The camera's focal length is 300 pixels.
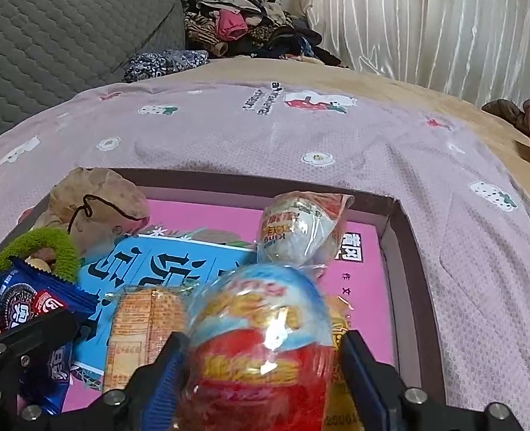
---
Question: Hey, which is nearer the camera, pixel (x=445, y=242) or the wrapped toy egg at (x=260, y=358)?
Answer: the wrapped toy egg at (x=260, y=358)

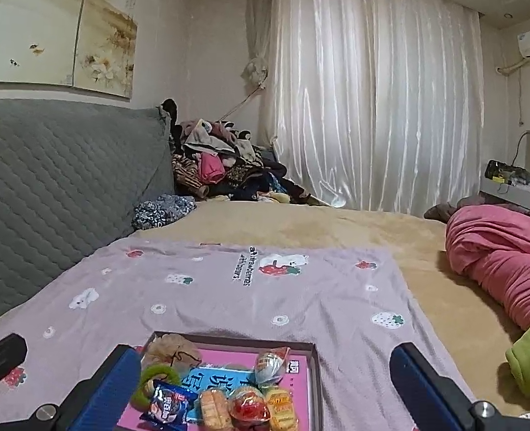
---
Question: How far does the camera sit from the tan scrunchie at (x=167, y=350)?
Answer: approximately 18.0 inches

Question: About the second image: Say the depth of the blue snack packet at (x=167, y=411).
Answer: approximately 13.3 inches

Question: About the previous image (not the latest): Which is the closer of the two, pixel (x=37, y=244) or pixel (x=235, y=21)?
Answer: pixel (x=37, y=244)

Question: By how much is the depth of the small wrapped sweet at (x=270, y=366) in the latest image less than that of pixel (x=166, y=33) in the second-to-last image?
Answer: 30.3 inches

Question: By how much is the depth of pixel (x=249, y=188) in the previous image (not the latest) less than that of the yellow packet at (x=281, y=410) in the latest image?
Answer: 4.0 inches

